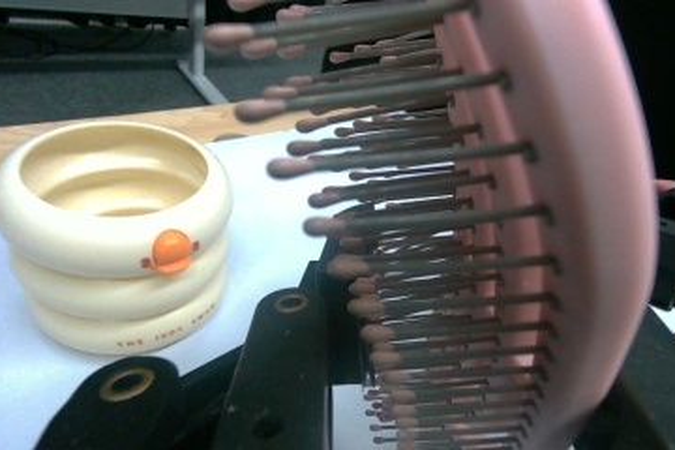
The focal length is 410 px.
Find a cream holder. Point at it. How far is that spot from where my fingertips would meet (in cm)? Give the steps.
Where the fingertips would meet: at (426, 252), depth ≈ 11.4 cm
Cream holder: at (115, 192), depth ≈ 24.3 cm
Ahead = object depth - fingertip depth = 24.3 - 11.4 = 12.9 cm
Right of the fingertips ≈ -17.6 cm
Down from the fingertips ≈ -2.7 cm
Total distance = √(ahead² + right² + down²) = √(12.9² + (-17.6)² + (-2.7)²) = 22.0 cm
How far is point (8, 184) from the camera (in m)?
0.171
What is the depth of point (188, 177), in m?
0.240
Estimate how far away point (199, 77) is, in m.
1.675
